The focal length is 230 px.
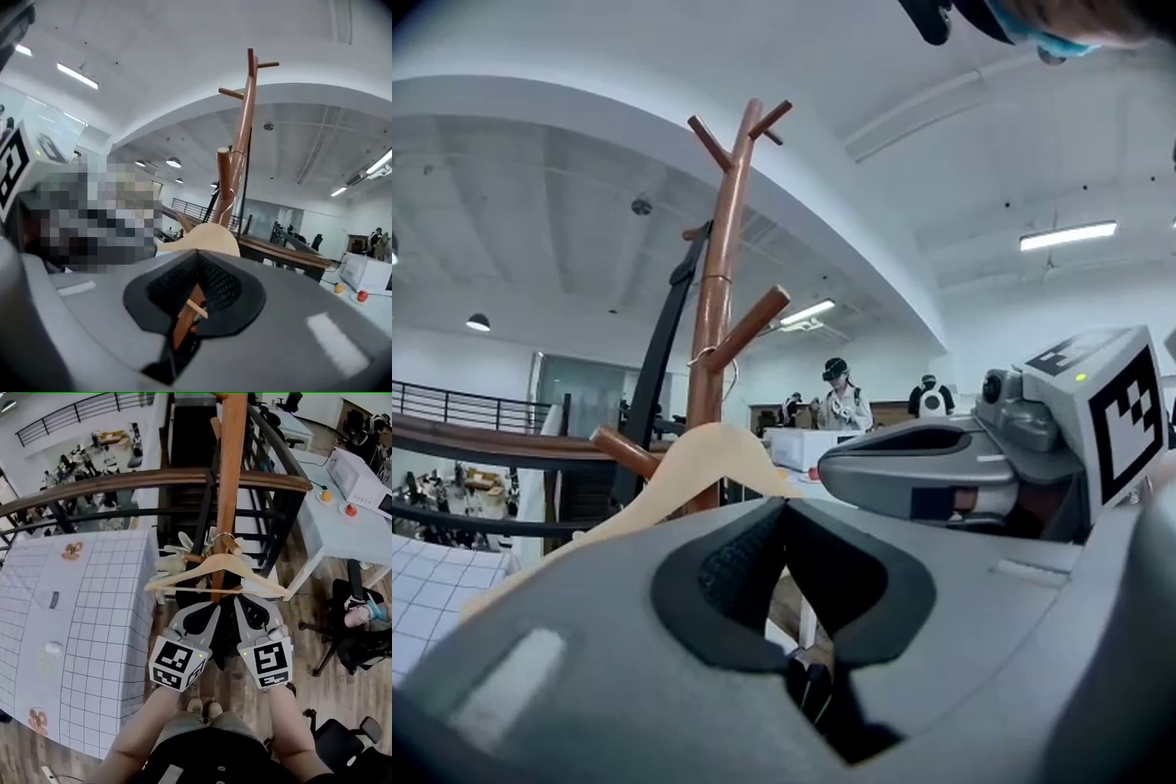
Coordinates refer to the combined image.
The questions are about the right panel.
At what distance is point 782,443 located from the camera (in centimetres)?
143.6

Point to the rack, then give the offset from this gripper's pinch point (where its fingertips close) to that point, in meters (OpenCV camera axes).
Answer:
(717, 292), offset (-0.070, -0.149, 0.097)

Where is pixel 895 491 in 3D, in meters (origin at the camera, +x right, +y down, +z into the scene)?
(0.051, 0.046, 0.097)

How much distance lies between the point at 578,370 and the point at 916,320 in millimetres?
5123

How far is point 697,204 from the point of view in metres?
1.783

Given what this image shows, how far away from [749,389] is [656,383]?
16.009 feet

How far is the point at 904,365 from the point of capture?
10.177 feet

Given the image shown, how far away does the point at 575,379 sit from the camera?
328.5cm

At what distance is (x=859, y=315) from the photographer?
11.847 ft

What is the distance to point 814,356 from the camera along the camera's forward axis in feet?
13.507

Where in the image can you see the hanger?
(691, 468)

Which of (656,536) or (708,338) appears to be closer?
(656,536)

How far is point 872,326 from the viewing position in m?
3.525

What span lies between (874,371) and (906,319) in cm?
145.3

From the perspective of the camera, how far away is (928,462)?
9.8 centimetres

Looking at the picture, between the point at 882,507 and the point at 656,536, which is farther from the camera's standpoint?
the point at 882,507

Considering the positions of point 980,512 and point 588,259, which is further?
point 588,259

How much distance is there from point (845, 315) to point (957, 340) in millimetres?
1764

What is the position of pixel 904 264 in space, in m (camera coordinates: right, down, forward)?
(1.051, -1.111, 1.735)
